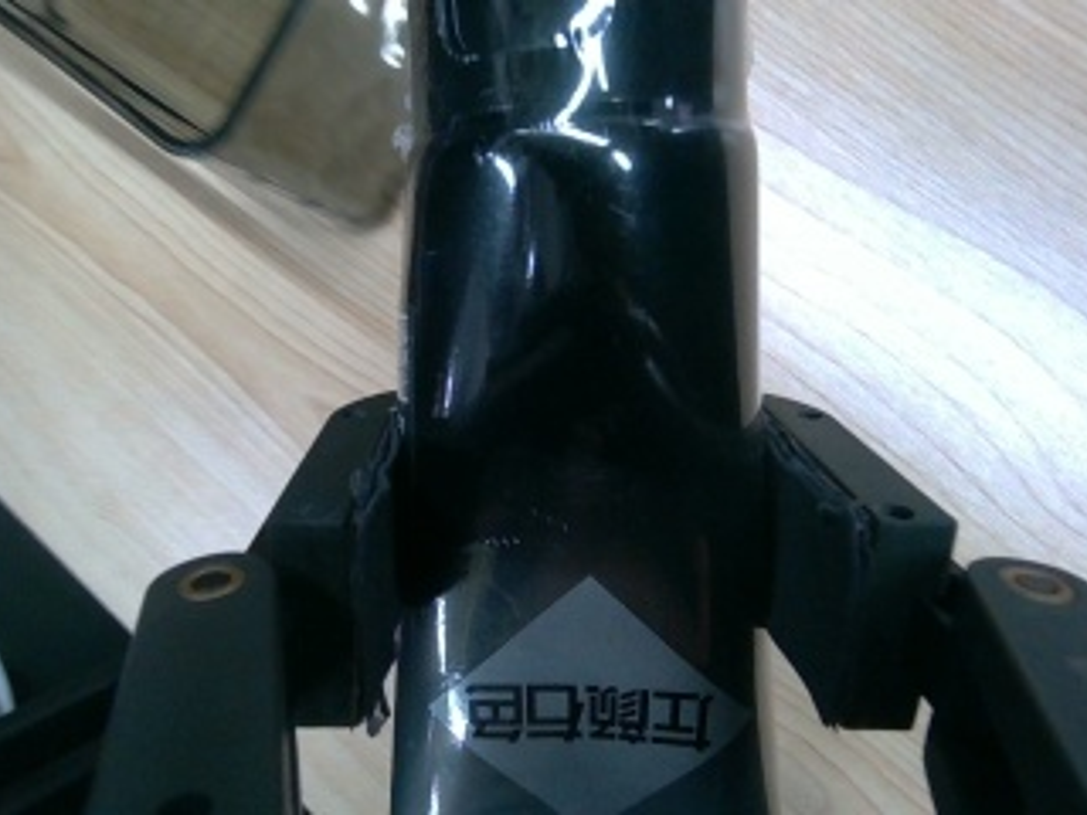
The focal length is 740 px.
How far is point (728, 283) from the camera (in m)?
0.08
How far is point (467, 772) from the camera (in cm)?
7.8
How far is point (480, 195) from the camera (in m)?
0.08
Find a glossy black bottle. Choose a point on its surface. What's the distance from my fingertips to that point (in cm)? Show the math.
Where the fingertips would meet: pixel (570, 450), depth ≈ 11.2 cm
Glossy black bottle: pixel (575, 708), depth ≈ 7.7 cm
Forward = object depth − fingertip depth = 7.7 − 11.2 = -3.5 cm
Right of the fingertips ≈ -0.2 cm
Down from the fingertips ≈ 2.5 cm
Straight-line distance = √(forward² + right² + down²) = √((-3.5)² + (-0.2)² + 2.5²) = 4.3 cm
